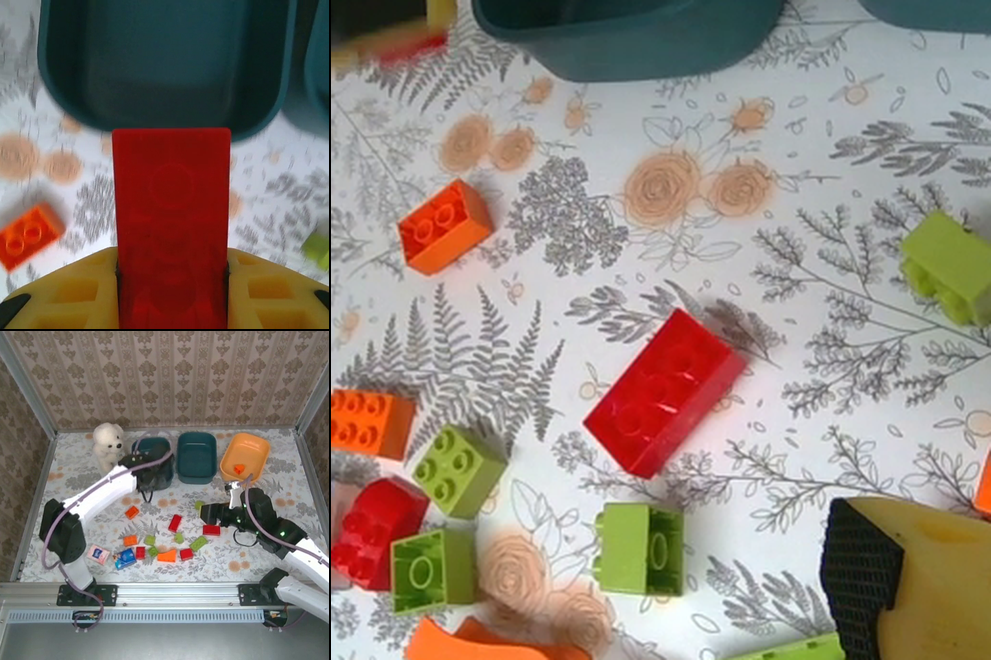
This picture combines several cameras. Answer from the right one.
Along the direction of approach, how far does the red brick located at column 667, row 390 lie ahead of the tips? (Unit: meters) 0.179 meters.
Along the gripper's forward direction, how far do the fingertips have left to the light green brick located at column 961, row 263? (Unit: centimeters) 15.3 centimeters.
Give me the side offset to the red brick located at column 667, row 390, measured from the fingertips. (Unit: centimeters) 4.5 centimeters right.
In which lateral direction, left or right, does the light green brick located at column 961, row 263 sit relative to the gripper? Right.
